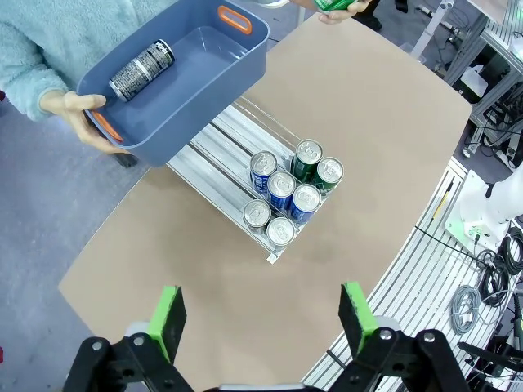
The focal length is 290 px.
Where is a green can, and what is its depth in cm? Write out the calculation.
Position in the image: (309, 151)
Opposite edges: (294, 155), (316, 165)
Span in pixels = sqrt((316 - 294)**2 + (165 - 155)**2) = 24 px
Actual span ~ 4.4 cm
Depth = focal length * actual span / span in pixels = 290 * 4.4 / 24 = 53.2 cm
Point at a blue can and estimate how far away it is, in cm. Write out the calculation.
Position in the image: (282, 183)
Opposite edges: (268, 185), (291, 194)
Span in pixels = sqrt((291 - 268)**2 + (194 - 185)**2) = 25 px
Actual span ~ 4.6 cm
Depth = focal length * actual span / span in pixels = 290 * 4.6 / 25 = 53.4 cm
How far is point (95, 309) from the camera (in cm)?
60.6
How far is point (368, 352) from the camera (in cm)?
8.5
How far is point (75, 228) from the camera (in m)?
1.531
